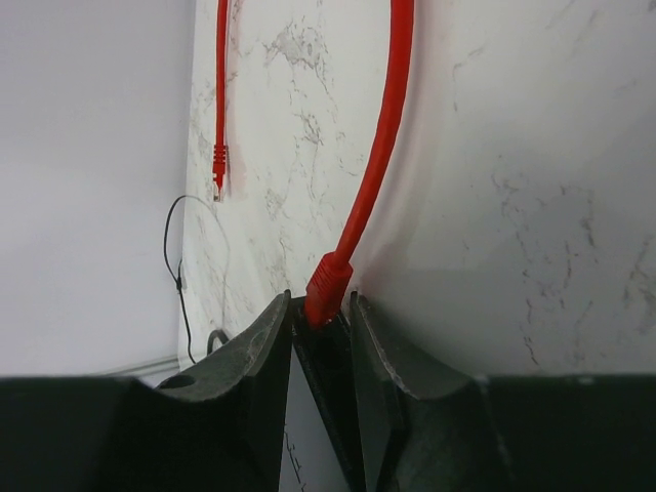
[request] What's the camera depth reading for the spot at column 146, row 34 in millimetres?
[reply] 352
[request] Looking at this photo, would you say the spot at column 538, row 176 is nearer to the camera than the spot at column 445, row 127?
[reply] yes
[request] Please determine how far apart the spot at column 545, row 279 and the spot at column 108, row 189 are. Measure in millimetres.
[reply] 513
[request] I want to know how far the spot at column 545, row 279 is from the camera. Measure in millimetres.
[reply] 83
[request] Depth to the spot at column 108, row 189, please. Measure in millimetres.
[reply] 484
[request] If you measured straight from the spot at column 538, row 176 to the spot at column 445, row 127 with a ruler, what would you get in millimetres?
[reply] 30
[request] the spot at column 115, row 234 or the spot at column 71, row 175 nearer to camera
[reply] spot at column 71, row 175
